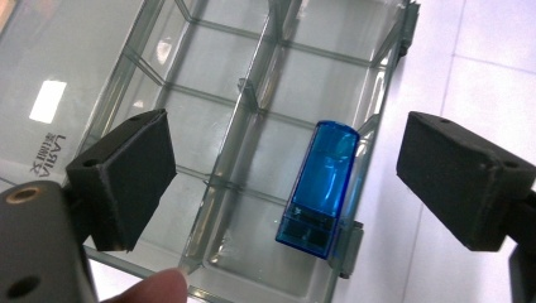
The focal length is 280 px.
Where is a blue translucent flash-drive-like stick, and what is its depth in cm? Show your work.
Position in the image: (320, 190)
Endpoints: (301, 250), (342, 125)
Span in the image = √((342 − 301)² + (250 − 125)²) = 132 px
Physical span ≈ 5.3 cm
Distance = focal length × physical span / span in the image = 280 × 5.3 / 132 = 11.2 cm
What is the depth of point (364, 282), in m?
0.148
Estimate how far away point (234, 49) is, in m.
0.177
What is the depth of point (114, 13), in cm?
18.9
